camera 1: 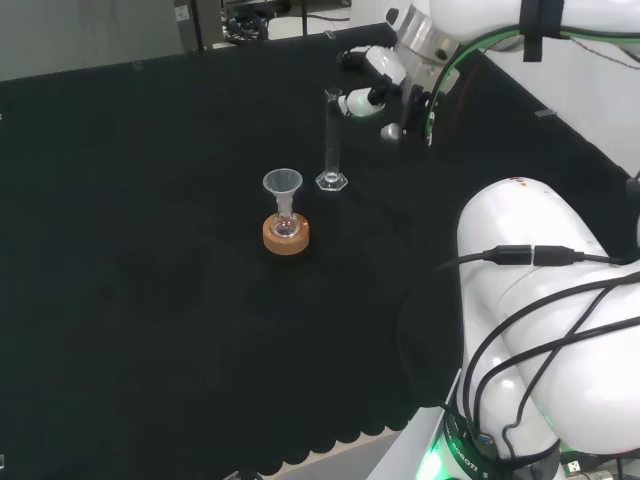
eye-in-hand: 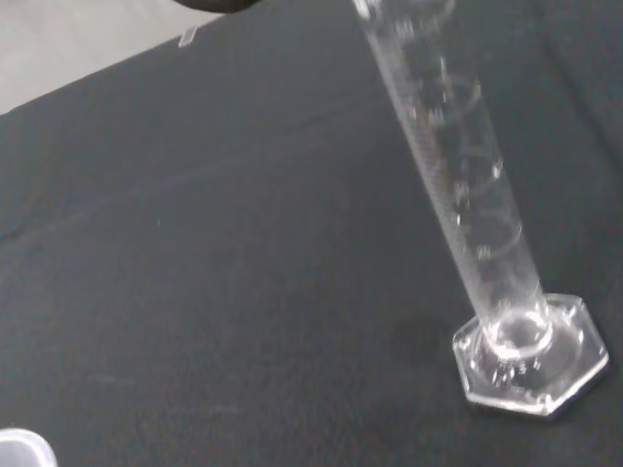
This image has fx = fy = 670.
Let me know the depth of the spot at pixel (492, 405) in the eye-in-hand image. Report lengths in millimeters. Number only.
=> 280
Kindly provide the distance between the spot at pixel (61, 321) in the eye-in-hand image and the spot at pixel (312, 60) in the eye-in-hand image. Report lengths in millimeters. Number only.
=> 315
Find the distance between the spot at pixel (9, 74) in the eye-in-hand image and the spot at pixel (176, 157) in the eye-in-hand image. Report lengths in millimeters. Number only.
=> 1345
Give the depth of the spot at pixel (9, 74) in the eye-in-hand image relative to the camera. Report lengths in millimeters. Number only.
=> 1715
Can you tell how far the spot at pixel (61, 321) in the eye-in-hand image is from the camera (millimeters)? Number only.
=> 466
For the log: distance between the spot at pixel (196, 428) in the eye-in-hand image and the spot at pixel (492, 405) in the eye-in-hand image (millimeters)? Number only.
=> 148
